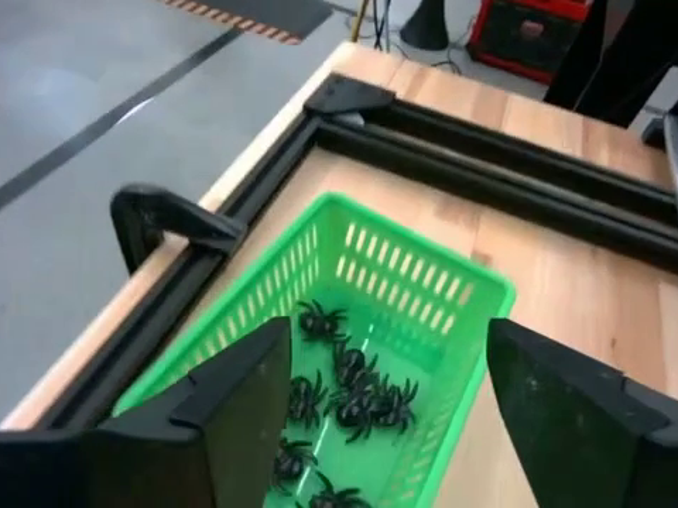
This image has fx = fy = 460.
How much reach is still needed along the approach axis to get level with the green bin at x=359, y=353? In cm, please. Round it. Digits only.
12

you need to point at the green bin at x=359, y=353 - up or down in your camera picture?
down

